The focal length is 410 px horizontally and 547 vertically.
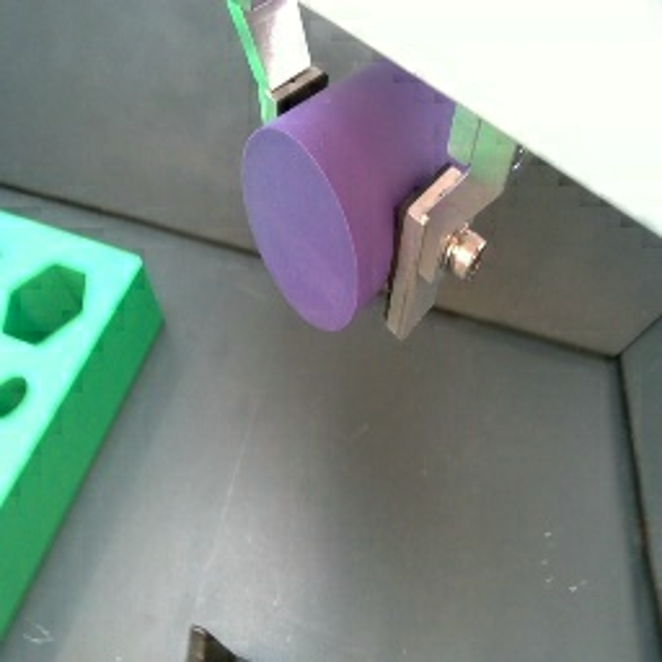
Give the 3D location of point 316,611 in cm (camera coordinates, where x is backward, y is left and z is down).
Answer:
(-22.4, 0.4, 11.6)

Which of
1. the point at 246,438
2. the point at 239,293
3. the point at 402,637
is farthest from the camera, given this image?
the point at 239,293

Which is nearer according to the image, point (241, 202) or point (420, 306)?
point (420, 306)

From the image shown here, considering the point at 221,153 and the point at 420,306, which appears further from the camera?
the point at 221,153

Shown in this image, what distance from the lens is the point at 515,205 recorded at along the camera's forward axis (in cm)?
29.0

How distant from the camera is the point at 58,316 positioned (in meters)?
0.291

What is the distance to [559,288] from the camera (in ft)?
0.959

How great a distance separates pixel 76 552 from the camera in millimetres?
236

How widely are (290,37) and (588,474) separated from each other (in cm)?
26.4

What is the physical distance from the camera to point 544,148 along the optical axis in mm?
69

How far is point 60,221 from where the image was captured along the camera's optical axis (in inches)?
14.23

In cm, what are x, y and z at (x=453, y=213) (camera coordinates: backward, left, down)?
(-10.8, -3.5, -2.4)

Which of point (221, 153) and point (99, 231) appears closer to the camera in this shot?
point (221, 153)

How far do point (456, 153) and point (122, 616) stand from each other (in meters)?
0.240

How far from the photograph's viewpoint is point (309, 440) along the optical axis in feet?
0.885

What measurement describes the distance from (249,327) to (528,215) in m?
0.214

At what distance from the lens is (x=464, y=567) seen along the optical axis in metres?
0.235

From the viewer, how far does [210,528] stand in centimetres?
24.3

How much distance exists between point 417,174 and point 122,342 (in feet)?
0.729

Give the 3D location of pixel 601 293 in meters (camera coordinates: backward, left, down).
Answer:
(-0.287, -0.199, -0.022)

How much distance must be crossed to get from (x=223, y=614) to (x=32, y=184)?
13.46 inches

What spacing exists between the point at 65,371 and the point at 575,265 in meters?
0.339

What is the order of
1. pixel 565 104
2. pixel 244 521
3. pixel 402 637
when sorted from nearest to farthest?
pixel 565 104 → pixel 402 637 → pixel 244 521
